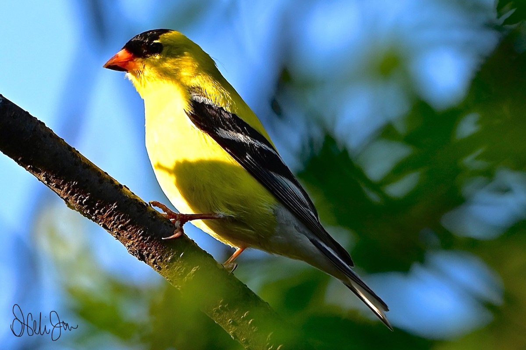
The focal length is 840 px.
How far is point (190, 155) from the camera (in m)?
0.270
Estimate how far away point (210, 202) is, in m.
0.268
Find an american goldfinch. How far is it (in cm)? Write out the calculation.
Pixel: (224, 161)
Opposite edges: (127, 43), (390, 327)
Size in the image = √((390 - 127)² + (327 - 43)²) = 387 px
Real size ≈ 12.7 cm
Depth = focal length · real size / size in the image = 840 · 12.7 / 387 = 27.6 cm
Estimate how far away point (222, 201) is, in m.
0.267
